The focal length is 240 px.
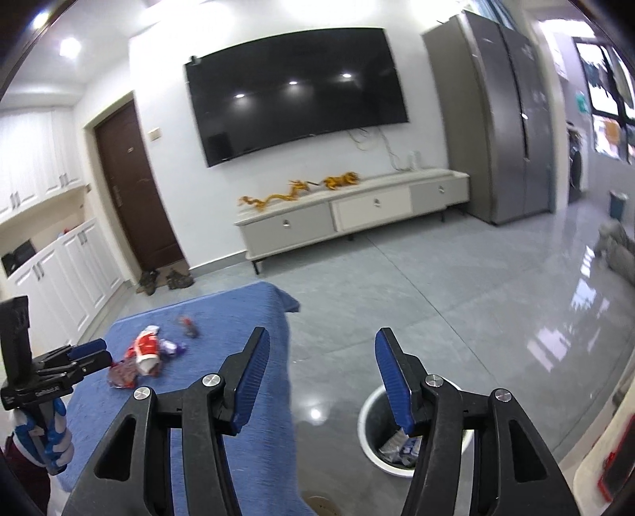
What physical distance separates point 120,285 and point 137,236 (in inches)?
23.92

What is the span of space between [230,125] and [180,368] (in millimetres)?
1587

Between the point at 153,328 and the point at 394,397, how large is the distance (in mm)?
646

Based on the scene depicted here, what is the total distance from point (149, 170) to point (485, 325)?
9.868 ft

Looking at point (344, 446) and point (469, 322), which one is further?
point (469, 322)

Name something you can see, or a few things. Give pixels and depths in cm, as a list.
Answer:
- big dark television [298,91]: 136.2 cm
- long pale cabinet [353,216]: 164.8 cm

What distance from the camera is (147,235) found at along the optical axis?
7.342 ft

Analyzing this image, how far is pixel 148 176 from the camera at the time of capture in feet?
6.42

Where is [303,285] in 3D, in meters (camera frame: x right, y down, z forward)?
(-0.112, 0.092, 1.438)

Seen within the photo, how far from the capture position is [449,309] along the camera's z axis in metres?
1.00

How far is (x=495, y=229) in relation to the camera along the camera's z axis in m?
1.52

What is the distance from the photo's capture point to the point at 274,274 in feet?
5.38

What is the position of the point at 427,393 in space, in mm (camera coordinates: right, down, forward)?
(38, 45, 76)

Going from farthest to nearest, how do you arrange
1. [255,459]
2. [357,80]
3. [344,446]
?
[357,80], [344,446], [255,459]

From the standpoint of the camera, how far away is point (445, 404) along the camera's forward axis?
67 millimetres

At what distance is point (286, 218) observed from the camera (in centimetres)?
156.4

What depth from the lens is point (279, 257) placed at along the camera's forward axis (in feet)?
6.12

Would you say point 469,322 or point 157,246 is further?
point 157,246
